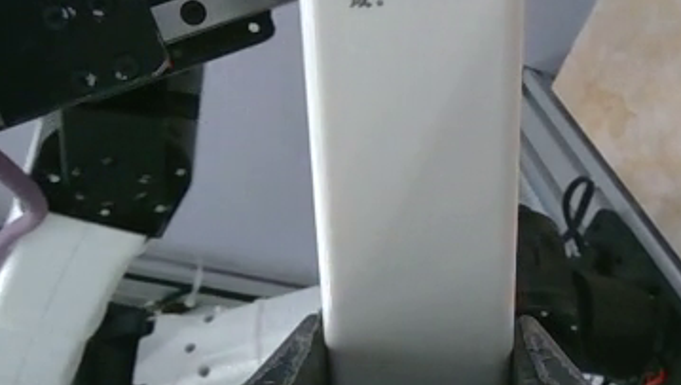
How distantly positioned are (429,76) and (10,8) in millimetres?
124

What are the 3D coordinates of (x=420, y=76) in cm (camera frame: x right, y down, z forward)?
(1.0, -1.4, 10.3)

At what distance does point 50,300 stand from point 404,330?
1.056 feet

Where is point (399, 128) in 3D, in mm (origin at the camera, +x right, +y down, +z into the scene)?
(8, -8, 106)

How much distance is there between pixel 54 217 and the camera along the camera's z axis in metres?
0.353

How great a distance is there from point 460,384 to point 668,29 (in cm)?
50.6

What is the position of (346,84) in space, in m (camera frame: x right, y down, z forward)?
(0.001, -0.014, 0.105)

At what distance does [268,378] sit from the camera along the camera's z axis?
11.1 centimetres

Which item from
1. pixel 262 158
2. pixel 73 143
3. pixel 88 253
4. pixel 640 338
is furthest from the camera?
pixel 262 158

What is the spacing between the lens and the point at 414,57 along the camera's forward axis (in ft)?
0.336

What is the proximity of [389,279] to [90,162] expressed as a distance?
0.755ft

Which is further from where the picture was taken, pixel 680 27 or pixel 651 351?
pixel 680 27

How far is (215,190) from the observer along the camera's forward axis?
769 millimetres

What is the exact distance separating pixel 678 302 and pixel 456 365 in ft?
1.336

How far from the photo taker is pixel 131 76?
195mm

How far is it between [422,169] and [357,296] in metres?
0.021

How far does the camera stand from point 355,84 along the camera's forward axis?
0.105m

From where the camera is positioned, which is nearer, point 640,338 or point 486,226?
point 486,226

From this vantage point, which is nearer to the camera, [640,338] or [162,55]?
[162,55]

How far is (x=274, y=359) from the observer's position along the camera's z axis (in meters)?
0.121

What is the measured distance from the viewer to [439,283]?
11.4 centimetres

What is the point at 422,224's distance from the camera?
0.364 ft

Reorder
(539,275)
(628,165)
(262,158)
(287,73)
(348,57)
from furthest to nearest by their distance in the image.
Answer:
(262,158) > (287,73) > (628,165) > (539,275) > (348,57)
